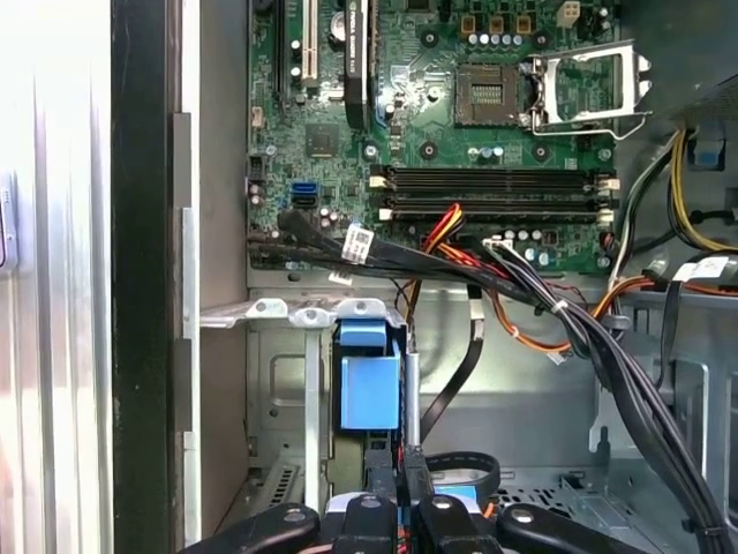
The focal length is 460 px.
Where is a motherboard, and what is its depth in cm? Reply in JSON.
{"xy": [393, 106], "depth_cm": 30.2}
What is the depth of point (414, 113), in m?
0.303
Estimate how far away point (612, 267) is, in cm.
30.4
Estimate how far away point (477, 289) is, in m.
0.262
